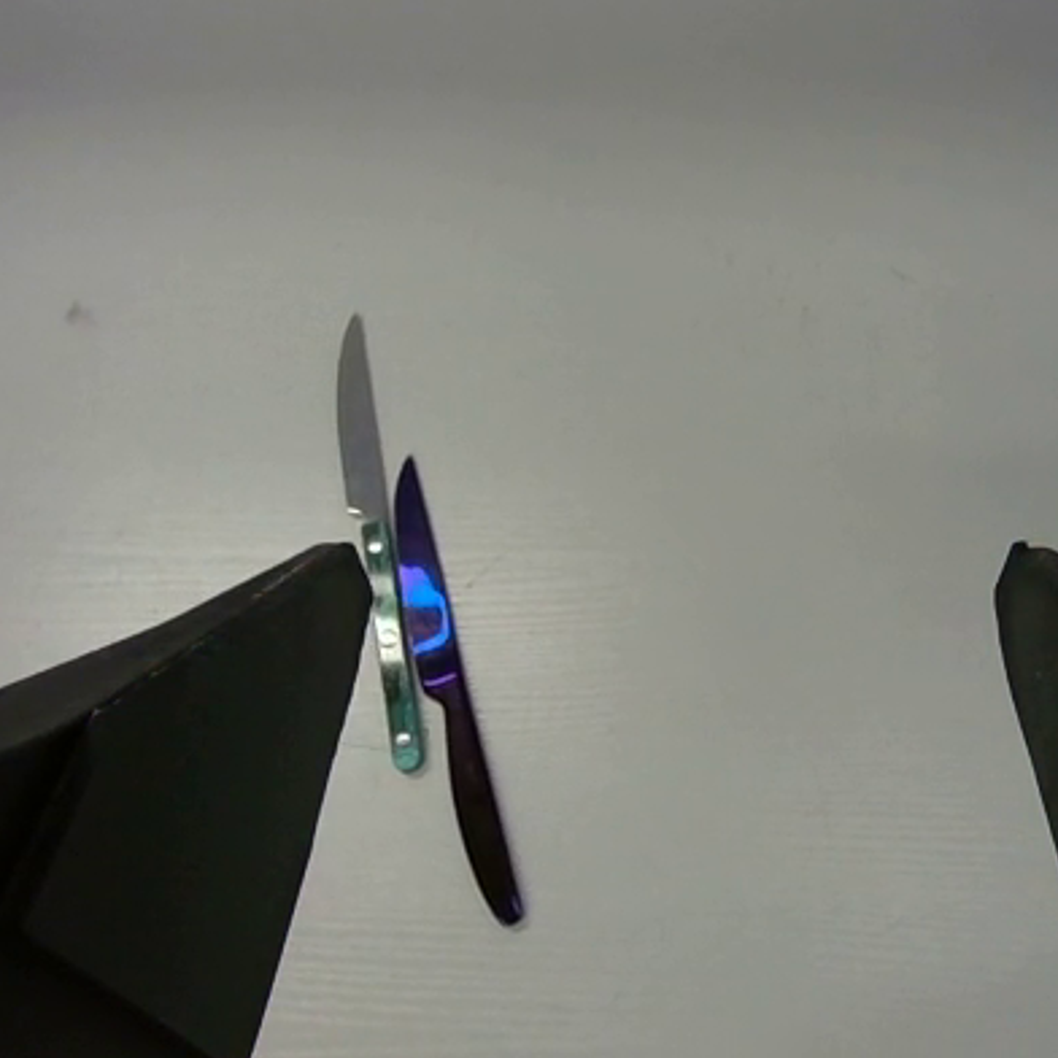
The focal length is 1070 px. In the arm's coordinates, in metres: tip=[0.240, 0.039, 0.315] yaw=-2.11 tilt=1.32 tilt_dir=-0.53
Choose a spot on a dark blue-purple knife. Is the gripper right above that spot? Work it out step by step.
Dark blue-purple knife: pixel (427, 619)
Where the gripper would land: (709, 819)
Error right in the picture ≈ -0.125 m
Error up in the picture ≈ 0.084 m
Picture right, in the arm's axes = (cos(yaw), sin(yaw)) = (cos(-2.11), sin(-2.11)) = (-0.513, -0.858)
Picture up, in the arm's axes = (-sin(yaw), cos(yaw)) = (0.858, -0.513)
Move = error right · picture right + error up · picture up = -0.125 · (-0.513, -0.858) + 0.084 · (0.858, -0.513) = (0.136, 0.064) m
New position = tip + move = (0.240, 0.039) + (0.136, 0.064) = (0.376, 0.103) m
Distance to move = √(0.136² + 0.064²) = 0.150 m
Lined up (within 0.02 m)? 0.150 ≥ 0.02, so no
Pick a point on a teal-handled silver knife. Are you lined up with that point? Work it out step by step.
Teal-handled silver knife: pixel (354, 408)
Where the gripper would land: (709, 819)
Error right in the picture ≈ -0.173 m
Error up in the picture ≈ 0.191 m
Picture right, in the arm's axes = (cos(yaw), sin(yaw)) = (cos(-2.11), sin(-2.11)) = (-0.513, -0.858)
Picture up, in the arm's axes = (-sin(yaw), cos(yaw)) = (0.858, -0.513)
Move = error right · picture right + error up · picture up = -0.173 · (-0.513, -0.858) + 0.191 · (0.858, -0.513) = (0.253, 0.050) m
New position = tip + move = (0.240, 0.039) + (0.253, 0.050) = (0.493, 0.089) m
Distance to move = √(0.253² + 0.050²) = 0.258 m
Lined up (within 0.02 m)? 0.258 ≥ 0.02, so no
